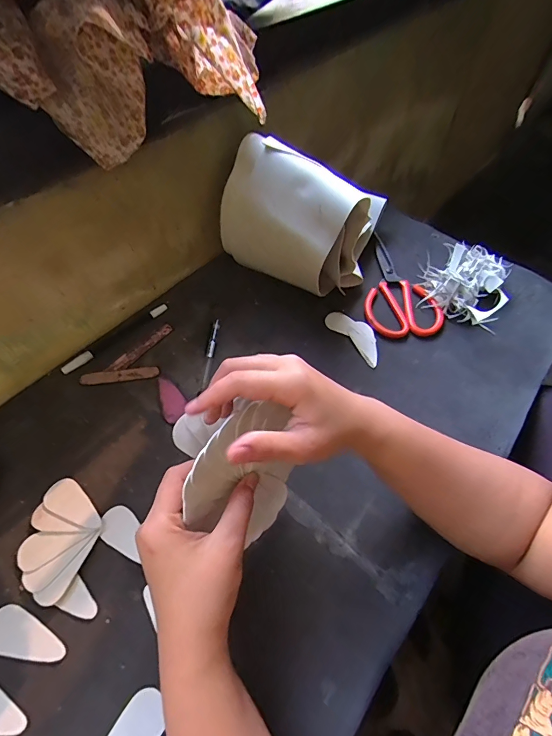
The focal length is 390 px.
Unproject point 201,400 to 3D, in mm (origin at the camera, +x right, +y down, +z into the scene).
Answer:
(-50, 22, 264)

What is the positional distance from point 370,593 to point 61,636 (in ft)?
0.853

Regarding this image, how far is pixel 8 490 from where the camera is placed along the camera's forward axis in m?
0.384

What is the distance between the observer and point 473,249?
0.544m

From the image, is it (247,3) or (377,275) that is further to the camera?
(377,275)

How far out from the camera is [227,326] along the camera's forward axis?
51.1 centimetres

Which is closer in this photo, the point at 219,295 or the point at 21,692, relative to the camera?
the point at 21,692

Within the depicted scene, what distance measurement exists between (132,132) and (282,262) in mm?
219

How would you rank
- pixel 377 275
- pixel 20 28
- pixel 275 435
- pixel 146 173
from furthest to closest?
pixel 377 275
pixel 146 173
pixel 20 28
pixel 275 435

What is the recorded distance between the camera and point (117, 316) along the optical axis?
50.0 centimetres

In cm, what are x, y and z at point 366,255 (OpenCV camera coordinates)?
(13.7, -17.1, 59.3)

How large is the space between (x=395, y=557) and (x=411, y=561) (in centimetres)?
1.4

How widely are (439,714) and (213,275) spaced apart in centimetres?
58.9

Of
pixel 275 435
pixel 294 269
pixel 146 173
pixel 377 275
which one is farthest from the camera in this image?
pixel 377 275

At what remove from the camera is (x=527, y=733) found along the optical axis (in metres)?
0.233

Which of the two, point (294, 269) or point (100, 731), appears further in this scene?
point (294, 269)

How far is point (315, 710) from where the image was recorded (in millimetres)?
294

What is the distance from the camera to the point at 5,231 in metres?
0.349

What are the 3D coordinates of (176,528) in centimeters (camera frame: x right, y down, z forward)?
(-6.5, 10.4, 25.5)

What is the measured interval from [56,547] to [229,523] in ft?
0.642

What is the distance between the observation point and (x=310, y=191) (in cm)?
43.1

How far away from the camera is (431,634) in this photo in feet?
1.559

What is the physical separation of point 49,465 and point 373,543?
1.085ft
